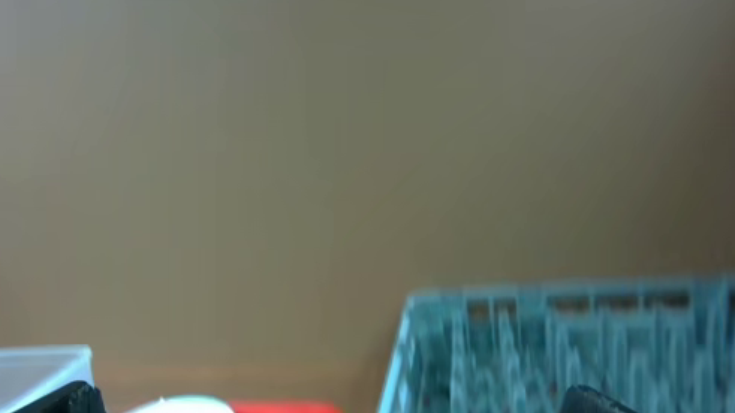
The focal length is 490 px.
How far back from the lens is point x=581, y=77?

56 cm

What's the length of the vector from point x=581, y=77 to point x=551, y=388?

34 cm

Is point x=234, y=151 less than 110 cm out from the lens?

yep

